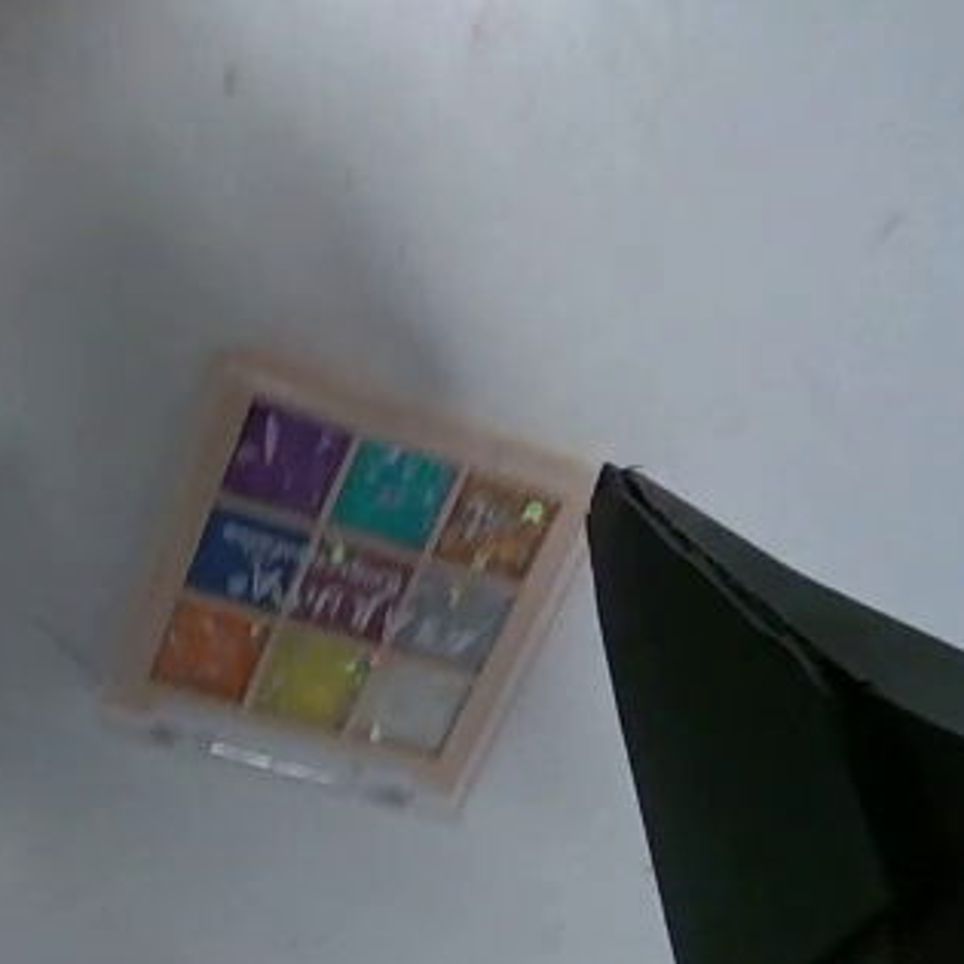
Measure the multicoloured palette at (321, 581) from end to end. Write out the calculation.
Actual size: about 6.8 cm
Endpoints: (170, 532), (530, 651)
Apparent size = sqrt((530 - 170)^2 + (651 - 532)^2) = 379 px
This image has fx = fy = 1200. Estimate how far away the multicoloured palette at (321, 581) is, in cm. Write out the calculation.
Distance from the camera = focal length * actual size / apparent size = 1200 * 6.8 / 379 = 21.5 cm
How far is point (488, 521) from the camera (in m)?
0.205
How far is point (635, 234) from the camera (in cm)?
19.4
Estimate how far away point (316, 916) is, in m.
0.236
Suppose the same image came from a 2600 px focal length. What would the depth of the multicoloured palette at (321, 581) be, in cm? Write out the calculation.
Distance from the camera = focal length * actual size / apparent size = 2600 * 6.8 / 379 = 46.6 cm
